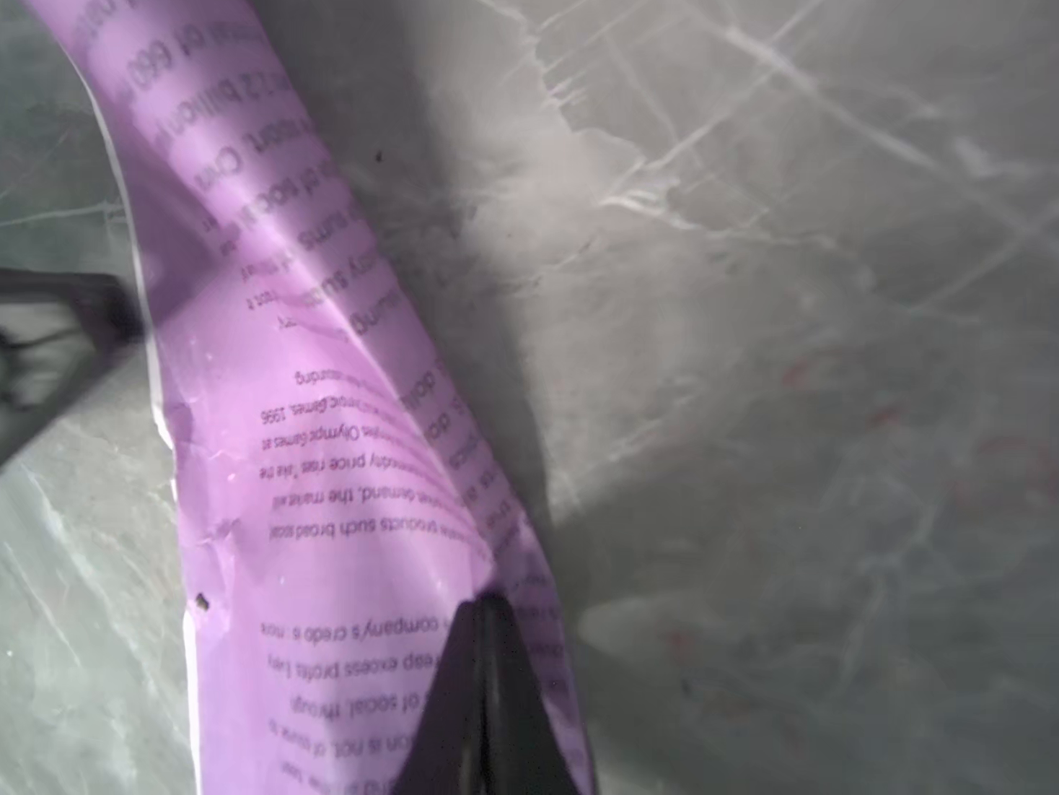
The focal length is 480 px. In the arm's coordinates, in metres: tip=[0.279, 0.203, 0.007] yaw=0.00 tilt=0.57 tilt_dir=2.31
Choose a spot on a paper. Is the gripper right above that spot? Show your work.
Paper: at (357, 468)
Where the gripper would land: (473, 624)
Error right in the picture ≈ -0.019 m
Error up in the picture ≈ 0.030 m
Picture right, in the arm's axes = (cos(yaw), sin(yaw)) = (cos(0.00), sin(0.00)) = (1.000, 0.000)
Picture up, in the arm's axes = (-sin(yaw), cos(yaw)) = (0.000, 1.000)
Move = error right * picture right + error up * picture up = -0.019 * (1.000, 0.000) + 0.030 * (0.000, 1.000) = (-0.019, 0.030) m
New position = tip + move = (0.279, 0.203) + (-0.019, 0.030) = (0.260, 0.233) m
Length of the move = sqrt((-0.019)^2 + 0.030^2) = 0.036 m
Lined up (within 0.02 m)? 0.036 >= 0.02, so no
